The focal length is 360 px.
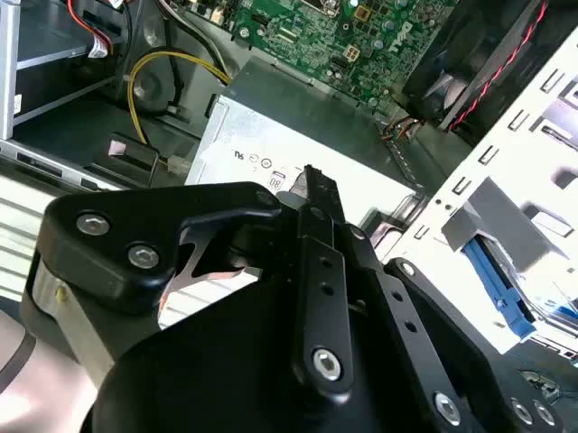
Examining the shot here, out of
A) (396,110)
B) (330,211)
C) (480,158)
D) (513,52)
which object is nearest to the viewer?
(330,211)

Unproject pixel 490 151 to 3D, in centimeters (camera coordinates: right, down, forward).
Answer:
(11.1, -3.4, 19.3)

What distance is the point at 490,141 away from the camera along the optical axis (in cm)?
19.1

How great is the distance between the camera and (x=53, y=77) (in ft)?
0.788

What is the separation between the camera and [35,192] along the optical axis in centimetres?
21.9

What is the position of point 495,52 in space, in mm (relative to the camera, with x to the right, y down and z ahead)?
(105, -82, 180)

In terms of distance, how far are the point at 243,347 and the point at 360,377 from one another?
1.03 inches

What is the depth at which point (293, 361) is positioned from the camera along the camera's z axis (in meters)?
0.065

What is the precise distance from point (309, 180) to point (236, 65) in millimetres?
223

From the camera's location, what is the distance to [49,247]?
7.5 cm

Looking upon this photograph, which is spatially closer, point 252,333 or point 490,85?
point 252,333

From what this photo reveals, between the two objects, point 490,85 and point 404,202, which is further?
point 404,202

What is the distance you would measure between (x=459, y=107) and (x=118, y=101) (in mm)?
295

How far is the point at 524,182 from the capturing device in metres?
0.378

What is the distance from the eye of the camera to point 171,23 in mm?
310

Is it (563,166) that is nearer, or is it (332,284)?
(332,284)

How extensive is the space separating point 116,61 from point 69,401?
0.367 m

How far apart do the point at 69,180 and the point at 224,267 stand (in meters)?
0.161

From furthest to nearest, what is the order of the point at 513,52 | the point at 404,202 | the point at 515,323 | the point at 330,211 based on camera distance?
1. the point at 515,323
2. the point at 404,202
3. the point at 513,52
4. the point at 330,211

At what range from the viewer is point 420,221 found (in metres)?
0.221

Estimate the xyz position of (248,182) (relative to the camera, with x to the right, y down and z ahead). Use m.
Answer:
(-0.013, -0.011, 0.123)

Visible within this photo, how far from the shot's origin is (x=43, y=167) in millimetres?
216

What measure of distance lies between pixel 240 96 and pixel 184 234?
140 millimetres
